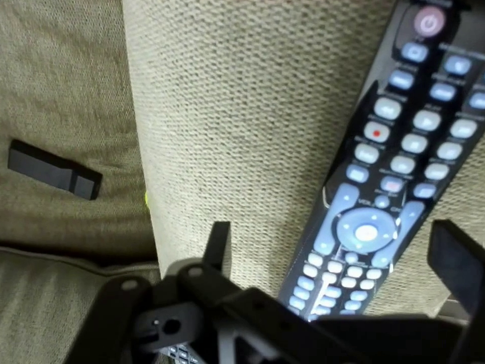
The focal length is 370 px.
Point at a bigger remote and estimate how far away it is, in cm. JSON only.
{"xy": [461, 46], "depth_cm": 12.2}
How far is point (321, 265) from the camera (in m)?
0.18
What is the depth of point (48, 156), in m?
0.51
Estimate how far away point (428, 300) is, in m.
0.25
